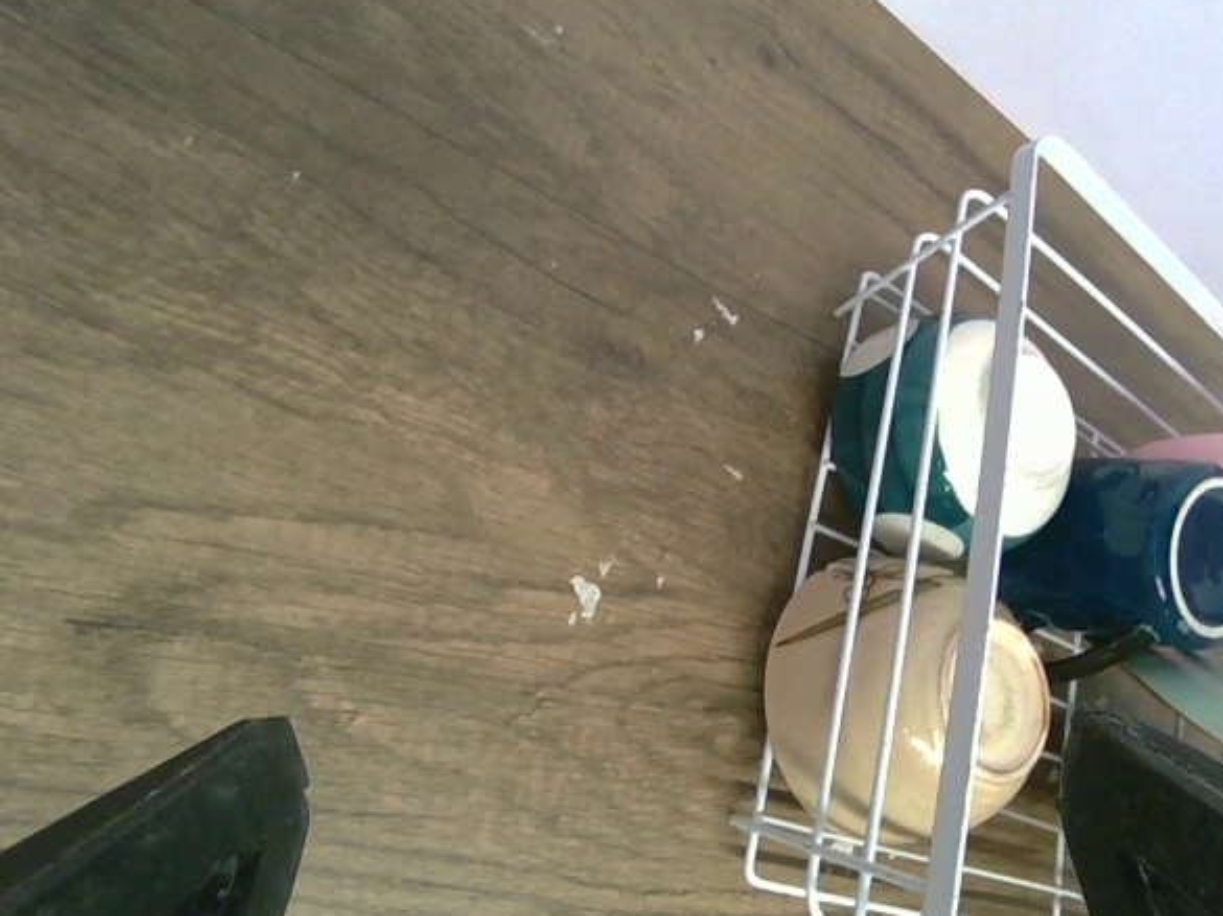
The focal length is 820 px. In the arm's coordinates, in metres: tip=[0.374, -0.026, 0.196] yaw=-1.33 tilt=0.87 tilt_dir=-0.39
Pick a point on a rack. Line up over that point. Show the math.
Rack: pixel (1000, 898)
Spot straight below the gripper: (332, 700)
Gap right in the picture ≈ 0.314 m
Gap up in the picture ≈ -0.106 m
Picture right, in the arm's axes = (cos(yaw), sin(yaw)) = (cos(-1.33), sin(-1.33)) = (0.238, -0.971)
Picture up, in the arm's axes = (-sin(yaw), cos(yaw)) = (0.971, 0.238)
Move = gap right * picture right + gap up * picture up = 0.314 * (0.238, -0.971) + (-0.106) * (0.971, 0.238) = (-0.028, -0.330) m
New position = tip + move = (0.374, -0.026) + (-0.028, -0.330) = (0.346, -0.356) m
Length of the move = sqrt((-0.028)^2 + (-0.330)^2) = 0.331 m
Lined up before moving (within 0.02 m)? 0.331 >= 0.02, so no
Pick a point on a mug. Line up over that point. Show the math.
Mug: pixel (1144, 561)
Spot straight below the gripper: (332, 700)
Gap right in the picture ≈ 0.296 m
Gap up in the picture ≈ 0.047 m
Picture right, in the arm's axes = (cos(yaw), sin(yaw)) = (cos(-1.33), sin(-1.33)) = (0.238, -0.971)
Picture up, in the arm's axes = (-sin(yaw), cos(yaw)) = (0.971, 0.238)
Move = gap right * picture right + gap up * picture up = 0.296 * (0.238, -0.971) + 0.047 * (0.971, 0.238) = (0.116, -0.276) m
New position = tip + move = (0.374, -0.026) + (0.116, -0.276) = (0.490, -0.302) m
Length of the move = sqrt(0.116^2 + (-0.276)^2) = 0.299 m
Lined up before moving (within 0.02 m)? 0.299 >= 0.02, so no
